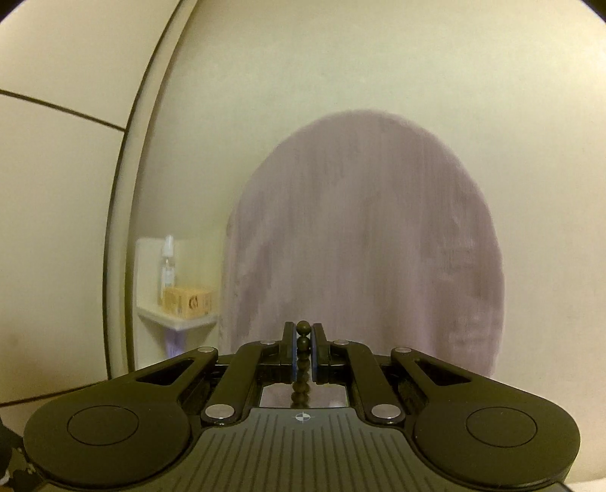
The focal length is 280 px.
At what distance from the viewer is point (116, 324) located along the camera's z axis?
1.804ft

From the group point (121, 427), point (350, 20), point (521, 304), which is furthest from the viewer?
point (350, 20)

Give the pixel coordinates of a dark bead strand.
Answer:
(303, 326)

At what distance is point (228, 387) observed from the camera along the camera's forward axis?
0.07m

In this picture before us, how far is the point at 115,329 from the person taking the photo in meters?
0.55

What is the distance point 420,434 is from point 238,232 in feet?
1.39

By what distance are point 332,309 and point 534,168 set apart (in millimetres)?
367

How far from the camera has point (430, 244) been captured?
31.0cm

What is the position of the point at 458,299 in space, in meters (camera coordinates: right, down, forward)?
(0.184, 0.046, 0.296)

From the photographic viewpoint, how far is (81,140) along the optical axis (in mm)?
432

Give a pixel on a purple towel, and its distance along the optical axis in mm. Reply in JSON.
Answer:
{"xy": [364, 234], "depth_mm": 349}

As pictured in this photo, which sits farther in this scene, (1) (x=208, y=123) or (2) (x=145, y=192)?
(2) (x=145, y=192)

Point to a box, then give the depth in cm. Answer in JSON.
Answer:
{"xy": [187, 301], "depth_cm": 41.7}

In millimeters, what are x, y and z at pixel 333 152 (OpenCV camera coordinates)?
(43, -148, 369)

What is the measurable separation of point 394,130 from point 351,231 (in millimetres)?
148

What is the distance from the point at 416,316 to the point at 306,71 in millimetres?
434

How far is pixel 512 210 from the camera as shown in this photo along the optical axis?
0.31 m

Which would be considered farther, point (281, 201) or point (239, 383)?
point (281, 201)

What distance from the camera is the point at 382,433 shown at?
0.160 feet

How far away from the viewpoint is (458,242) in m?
0.29
